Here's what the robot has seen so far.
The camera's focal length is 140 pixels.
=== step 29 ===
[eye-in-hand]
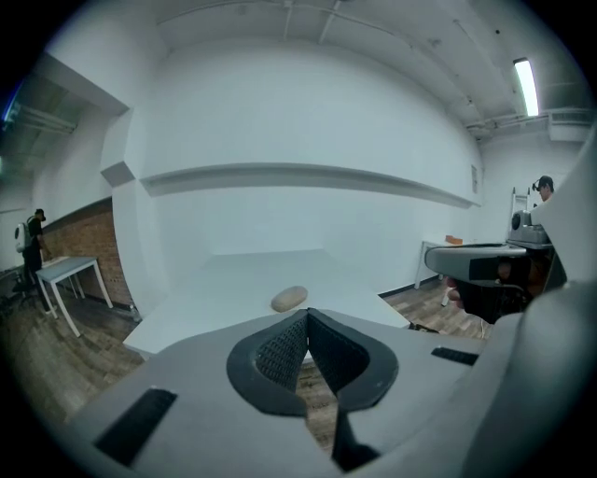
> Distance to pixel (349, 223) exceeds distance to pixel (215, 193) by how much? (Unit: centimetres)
About 29.8 centimetres
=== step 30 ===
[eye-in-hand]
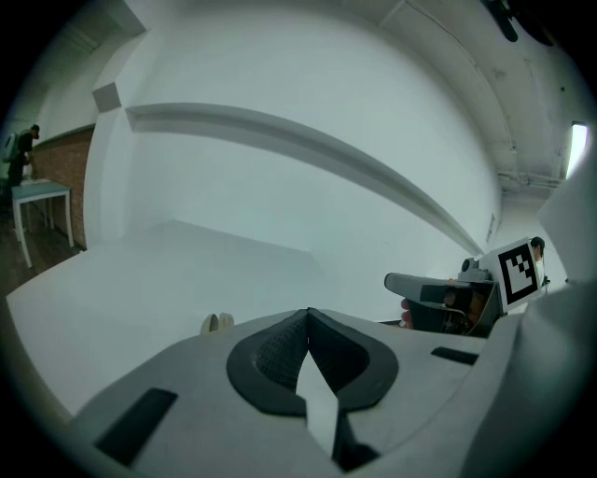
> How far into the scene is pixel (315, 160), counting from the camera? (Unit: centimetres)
About 82.0 centimetres
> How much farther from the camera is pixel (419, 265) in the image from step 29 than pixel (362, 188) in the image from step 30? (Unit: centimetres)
80.8 centimetres
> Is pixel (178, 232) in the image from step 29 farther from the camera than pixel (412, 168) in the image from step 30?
Yes
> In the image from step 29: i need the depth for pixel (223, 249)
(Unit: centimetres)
About 116.7 centimetres
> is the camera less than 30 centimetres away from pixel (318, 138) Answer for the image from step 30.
No
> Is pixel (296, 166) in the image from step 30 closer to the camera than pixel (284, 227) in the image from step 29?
Yes
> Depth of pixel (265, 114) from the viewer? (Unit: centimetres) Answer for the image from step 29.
About 86.0 centimetres
